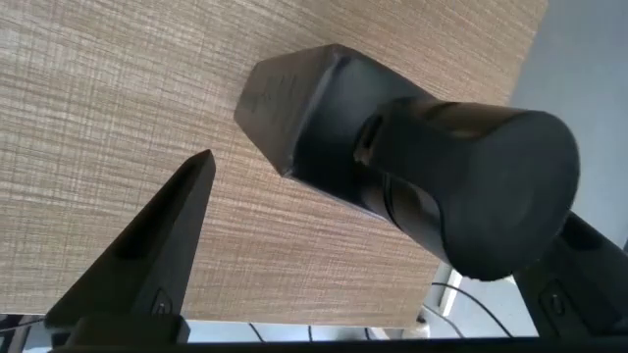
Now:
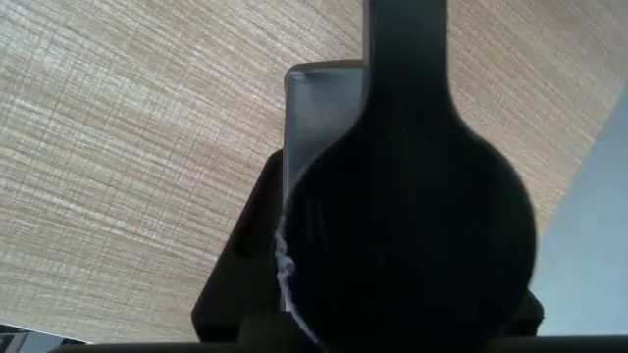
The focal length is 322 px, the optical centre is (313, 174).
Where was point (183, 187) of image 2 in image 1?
[94, 141]
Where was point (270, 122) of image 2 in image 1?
[174, 54]
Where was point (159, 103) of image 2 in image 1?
[36, 48]
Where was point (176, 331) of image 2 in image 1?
hidden
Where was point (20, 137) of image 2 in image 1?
out of view
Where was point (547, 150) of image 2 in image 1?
[487, 49]
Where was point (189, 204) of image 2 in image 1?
[106, 158]
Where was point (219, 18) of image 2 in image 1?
out of view
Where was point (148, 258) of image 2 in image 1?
[77, 221]
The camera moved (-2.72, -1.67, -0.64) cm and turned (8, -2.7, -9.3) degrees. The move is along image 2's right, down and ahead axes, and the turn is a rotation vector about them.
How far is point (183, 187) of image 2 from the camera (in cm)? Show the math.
In image 1: (94, 141)
Lens distortion: small
With the camera's turn undone = (94, 141) rotated by (-8, 2.7, 9.3) degrees = (122, 154)
Parallax in x = 122 − 183 = -61 px
Pixels from centre = 122 − 313 = -191 px
Depth = (focal length × move right − pixels from centre × move ahead) ÷ parallax = (322 × (-2.72) − (-191) × (-0.64)) ÷ (-61) = (-875.84 − 122.24) ÷ (-61) = -998.08 ÷ (-61) = 16.4 cm
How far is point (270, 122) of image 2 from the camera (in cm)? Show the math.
In image 1: (174, 54)
Lens distortion: small
With the camera's turn undone = (174, 54) rotated by (-8, 2.7, 9.3) degrees = (214, 86)
Parallax in x = 214 − 270 = -56 px
Pixels from centre = 214 − 313 = -99 px
Depth = (focal length × move right − pixels from centre × move ahead) ÷ parallax = (322 × (-2.72) − (-99) × (-0.64)) ÷ (-56) = (-875.84 − 63.36) ÷ (-56) = -939.2 ÷ (-56) = 16.8 cm
